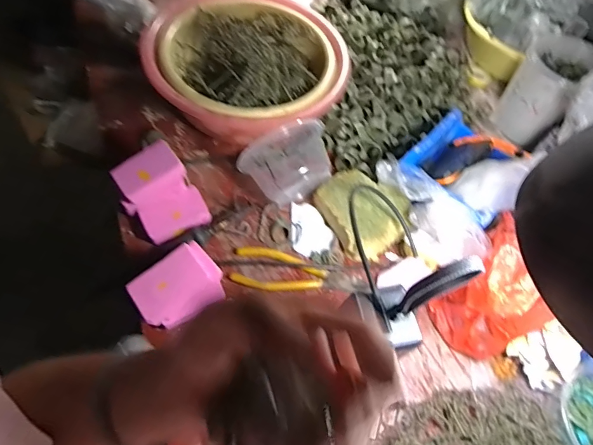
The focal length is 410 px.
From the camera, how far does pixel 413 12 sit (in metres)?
0.701

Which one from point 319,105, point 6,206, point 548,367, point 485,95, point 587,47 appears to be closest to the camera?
point 548,367

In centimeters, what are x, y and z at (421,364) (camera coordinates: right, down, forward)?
(14.0, 15.9, 46.6)

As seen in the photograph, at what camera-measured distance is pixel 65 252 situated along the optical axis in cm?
148.2

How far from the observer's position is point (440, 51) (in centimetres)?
68.5

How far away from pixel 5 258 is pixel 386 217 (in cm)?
141.9

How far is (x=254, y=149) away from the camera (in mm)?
479

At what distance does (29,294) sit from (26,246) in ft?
0.541

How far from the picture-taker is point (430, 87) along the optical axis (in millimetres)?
637

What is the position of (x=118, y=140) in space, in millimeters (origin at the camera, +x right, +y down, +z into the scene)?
(-247, -114, 574)

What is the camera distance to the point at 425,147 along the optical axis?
0.523 metres

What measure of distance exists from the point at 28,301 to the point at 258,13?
1.332m

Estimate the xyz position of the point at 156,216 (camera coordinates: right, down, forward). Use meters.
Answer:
(-0.160, -0.007, 0.475)

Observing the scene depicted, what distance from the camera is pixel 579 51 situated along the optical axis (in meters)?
0.628

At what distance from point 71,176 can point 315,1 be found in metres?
1.068

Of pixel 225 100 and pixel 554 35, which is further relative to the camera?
pixel 554 35

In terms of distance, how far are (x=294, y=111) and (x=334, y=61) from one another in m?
0.111

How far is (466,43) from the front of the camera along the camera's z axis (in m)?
0.777

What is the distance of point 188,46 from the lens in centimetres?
59.5

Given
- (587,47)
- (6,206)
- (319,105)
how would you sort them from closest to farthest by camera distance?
(319,105) < (587,47) < (6,206)

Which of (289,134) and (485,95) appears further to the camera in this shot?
(485,95)

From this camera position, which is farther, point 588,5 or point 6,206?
point 6,206

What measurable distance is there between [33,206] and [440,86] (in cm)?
136.2
